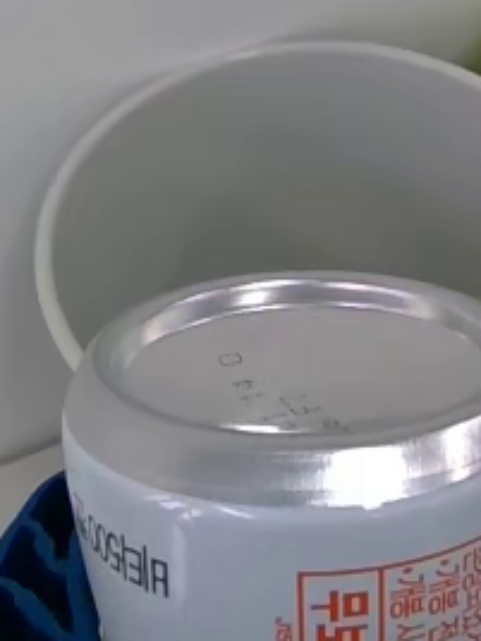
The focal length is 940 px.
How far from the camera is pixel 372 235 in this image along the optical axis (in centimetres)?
46.4

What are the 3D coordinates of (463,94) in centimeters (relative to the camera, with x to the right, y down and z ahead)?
(9.6, -9.7, 39.1)

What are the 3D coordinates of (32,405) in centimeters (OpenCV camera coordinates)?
(-11.3, 4.4, 54.4)

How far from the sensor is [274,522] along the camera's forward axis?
84mm

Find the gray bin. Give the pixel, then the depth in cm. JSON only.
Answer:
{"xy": [329, 182], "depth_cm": 44.5}

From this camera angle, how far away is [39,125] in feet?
1.289

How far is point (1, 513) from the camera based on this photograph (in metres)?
0.552

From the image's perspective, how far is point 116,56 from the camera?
0.378 m

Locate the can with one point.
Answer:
[307, 580]

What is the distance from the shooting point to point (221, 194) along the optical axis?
1.441ft

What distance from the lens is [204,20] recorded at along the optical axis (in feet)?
1.246

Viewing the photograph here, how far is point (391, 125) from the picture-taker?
414 millimetres

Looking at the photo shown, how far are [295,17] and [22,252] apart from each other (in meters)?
0.167
